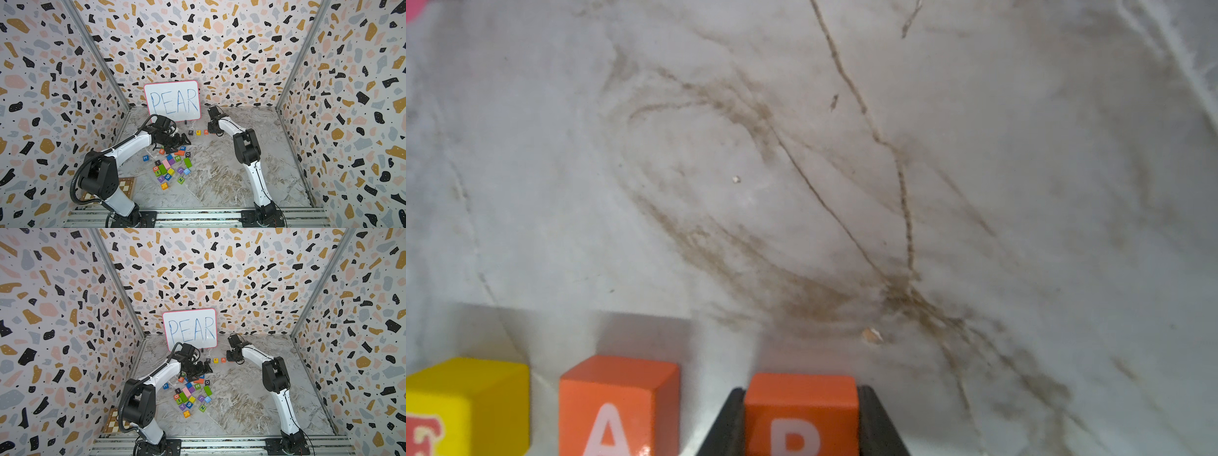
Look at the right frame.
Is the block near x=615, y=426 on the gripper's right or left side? left
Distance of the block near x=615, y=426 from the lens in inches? 3.6 in
